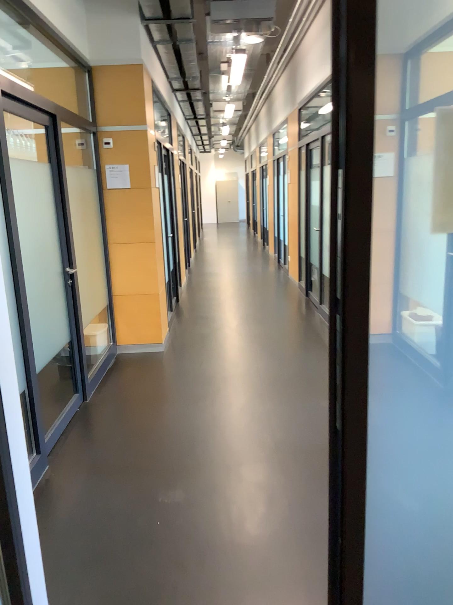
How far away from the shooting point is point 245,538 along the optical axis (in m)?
2.24

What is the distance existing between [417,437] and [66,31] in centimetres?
393

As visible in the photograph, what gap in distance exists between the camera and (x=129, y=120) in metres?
4.47

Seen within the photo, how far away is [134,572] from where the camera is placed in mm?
2074

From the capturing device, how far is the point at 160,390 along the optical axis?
13.1ft

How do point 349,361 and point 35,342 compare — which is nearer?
point 349,361

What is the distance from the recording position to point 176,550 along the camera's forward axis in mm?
2184

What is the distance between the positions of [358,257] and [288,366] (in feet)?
10.7

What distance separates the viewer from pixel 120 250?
4.73 metres

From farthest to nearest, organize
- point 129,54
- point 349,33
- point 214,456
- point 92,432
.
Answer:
point 129,54
point 92,432
point 214,456
point 349,33

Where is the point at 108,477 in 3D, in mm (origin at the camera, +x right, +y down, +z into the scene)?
(-646, 1000, 2770)

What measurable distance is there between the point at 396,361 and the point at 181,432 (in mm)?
2207

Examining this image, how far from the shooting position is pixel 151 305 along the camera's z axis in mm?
4883

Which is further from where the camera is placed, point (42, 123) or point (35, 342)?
point (35, 342)

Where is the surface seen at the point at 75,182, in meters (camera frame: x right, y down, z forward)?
(-1.42, -1.08, 4.75)

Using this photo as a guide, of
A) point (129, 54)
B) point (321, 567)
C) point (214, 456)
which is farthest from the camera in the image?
point (129, 54)

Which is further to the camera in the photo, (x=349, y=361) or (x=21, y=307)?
(x=21, y=307)

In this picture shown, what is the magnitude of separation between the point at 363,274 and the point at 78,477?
7.18 ft

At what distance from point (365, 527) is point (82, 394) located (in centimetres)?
275

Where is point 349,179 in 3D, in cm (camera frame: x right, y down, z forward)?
(29, -27, 119)

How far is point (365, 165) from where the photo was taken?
118cm

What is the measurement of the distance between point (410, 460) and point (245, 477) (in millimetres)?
1500

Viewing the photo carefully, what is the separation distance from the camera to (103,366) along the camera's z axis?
457 cm
